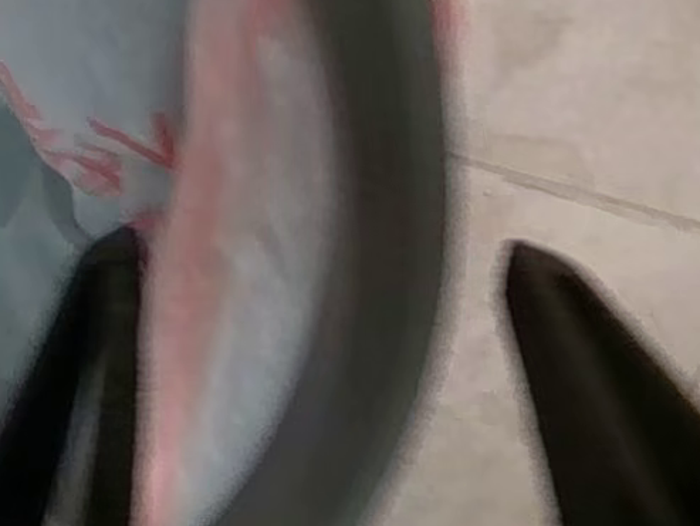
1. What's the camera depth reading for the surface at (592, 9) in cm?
Around 40.2 centimetres.
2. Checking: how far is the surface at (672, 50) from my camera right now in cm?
That's 41.8 centimetres.
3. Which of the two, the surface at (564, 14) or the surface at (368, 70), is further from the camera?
The surface at (564, 14) lies farther out.
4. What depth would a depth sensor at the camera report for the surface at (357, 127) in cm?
Roughly 11.4 centimetres from the viewpoint.
